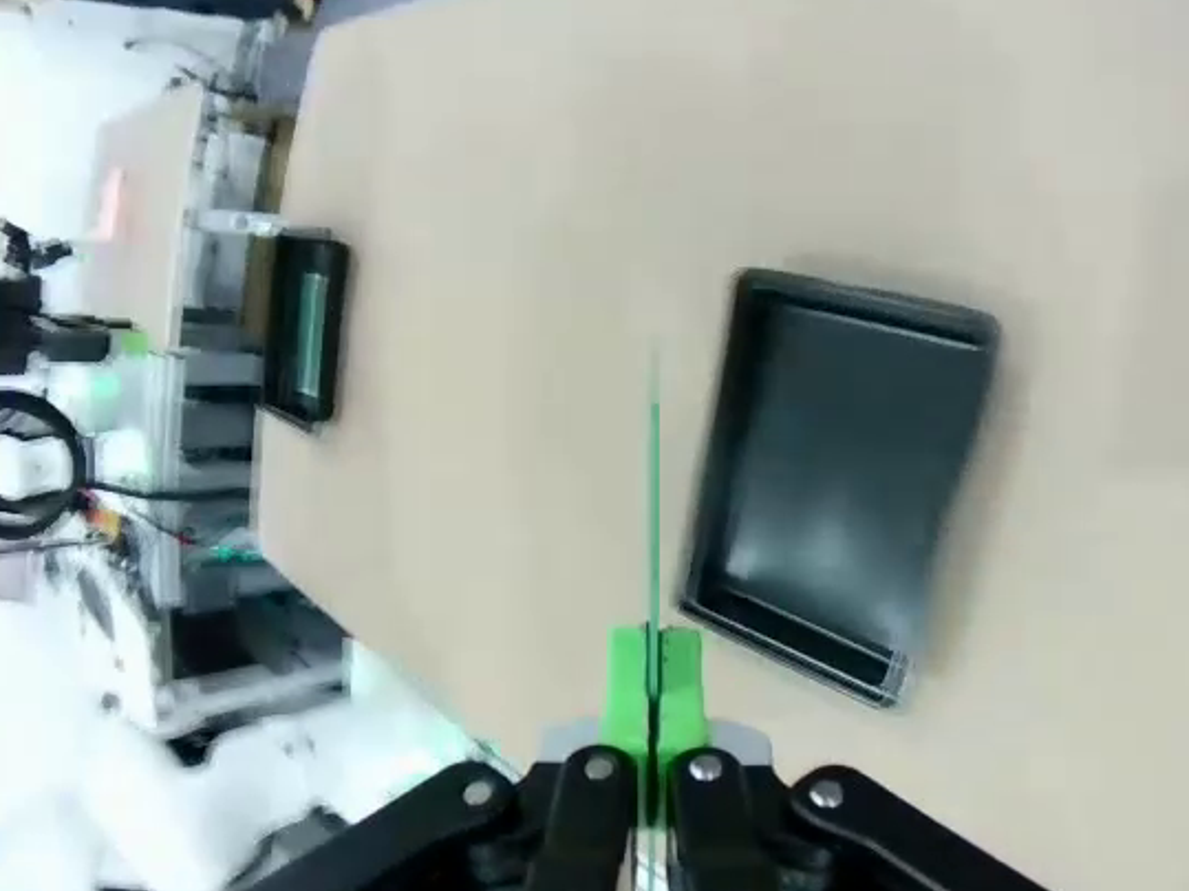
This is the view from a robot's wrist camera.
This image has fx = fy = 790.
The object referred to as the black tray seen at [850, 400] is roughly 188 millimeters long.
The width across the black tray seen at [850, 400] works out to 125 millimeters.
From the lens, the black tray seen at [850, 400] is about 388 millimeters away.
